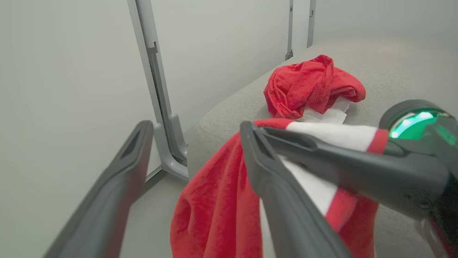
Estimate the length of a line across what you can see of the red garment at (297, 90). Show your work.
True size ≈ 16.0 cm
Endpoints: (266, 100), (352, 75)
Size in the image = sqrt((352 - 266)^2 + (100 - 75)^2) = 90 px
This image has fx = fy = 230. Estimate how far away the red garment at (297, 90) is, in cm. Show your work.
Distance from the camera = focal length * true size / size in the image = 230 * 16.0 / 90 = 40.9 cm
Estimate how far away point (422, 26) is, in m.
0.941
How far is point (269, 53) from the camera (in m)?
1.313
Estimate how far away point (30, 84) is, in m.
0.477
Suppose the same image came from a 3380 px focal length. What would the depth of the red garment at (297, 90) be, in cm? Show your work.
Distance from the camera = focal length * true size / size in the image = 3380 * 16.0 / 90 = 600.9 cm
